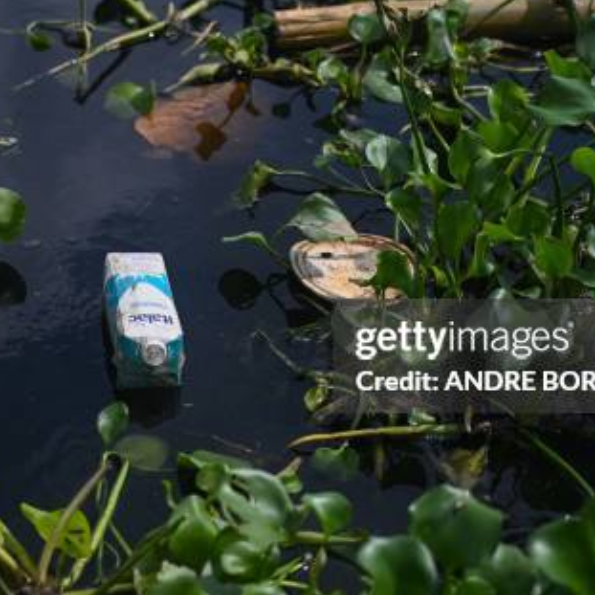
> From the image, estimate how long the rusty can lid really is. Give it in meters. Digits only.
0.15
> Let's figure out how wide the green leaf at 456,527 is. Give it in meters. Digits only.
0.10
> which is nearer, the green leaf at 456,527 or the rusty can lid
green leaf
